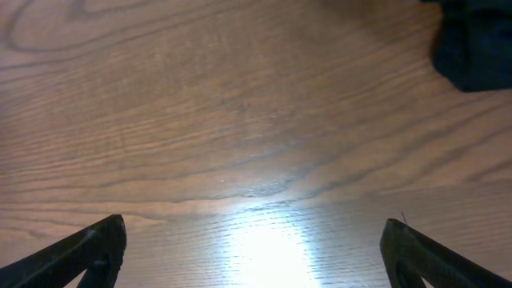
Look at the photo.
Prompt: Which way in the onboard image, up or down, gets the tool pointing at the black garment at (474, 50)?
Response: up

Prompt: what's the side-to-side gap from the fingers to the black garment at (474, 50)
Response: right 15.4 cm

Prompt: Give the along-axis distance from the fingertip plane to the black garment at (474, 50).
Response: approximately 12.0 cm

